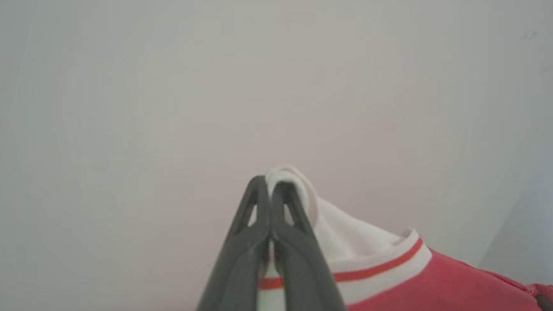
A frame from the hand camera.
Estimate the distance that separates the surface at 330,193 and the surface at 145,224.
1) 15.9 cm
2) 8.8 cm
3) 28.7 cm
1) 15.9 cm
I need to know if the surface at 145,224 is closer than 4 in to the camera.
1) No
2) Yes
1) No
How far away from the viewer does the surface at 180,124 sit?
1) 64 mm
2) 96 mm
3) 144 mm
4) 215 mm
4) 215 mm
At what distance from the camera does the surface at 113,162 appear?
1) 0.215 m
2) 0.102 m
1) 0.215 m
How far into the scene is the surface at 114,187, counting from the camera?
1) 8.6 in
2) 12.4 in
1) 8.6 in
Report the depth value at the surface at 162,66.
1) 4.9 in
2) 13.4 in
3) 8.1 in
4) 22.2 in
3) 8.1 in
